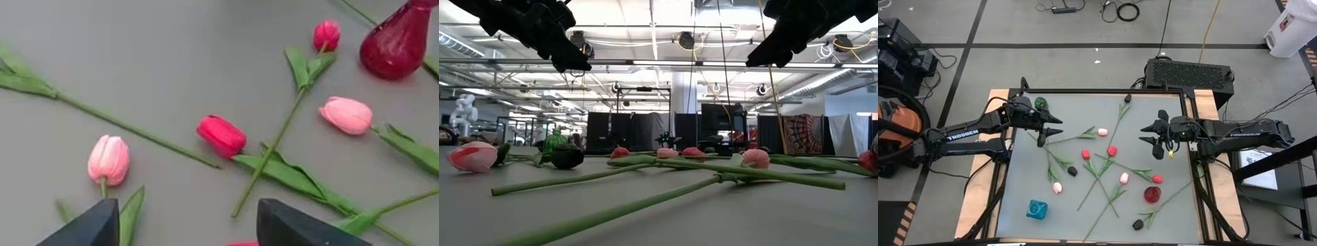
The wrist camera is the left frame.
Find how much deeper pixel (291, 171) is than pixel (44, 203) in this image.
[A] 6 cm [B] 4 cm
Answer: [A] 6 cm
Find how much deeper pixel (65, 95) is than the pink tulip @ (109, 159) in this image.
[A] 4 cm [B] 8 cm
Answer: [B] 8 cm
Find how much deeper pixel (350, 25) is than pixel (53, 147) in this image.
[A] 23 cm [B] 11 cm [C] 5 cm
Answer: [A] 23 cm
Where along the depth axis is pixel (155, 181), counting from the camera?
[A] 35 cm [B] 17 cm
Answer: [A] 35 cm
